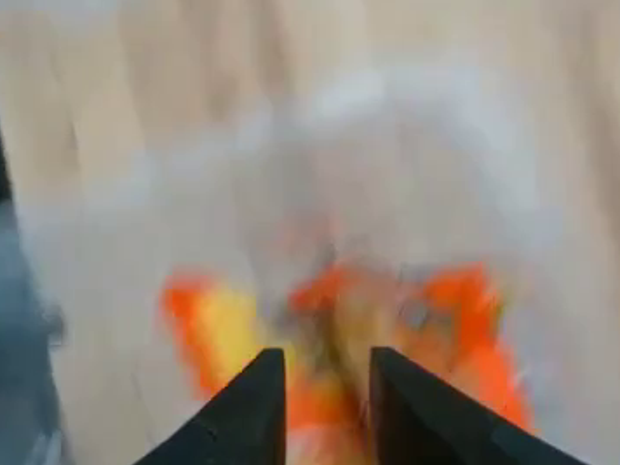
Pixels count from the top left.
claw tip to the red-and-yellow Roast Beef Maruchan packet seen at [331, 317] distance	17.7 centimetres
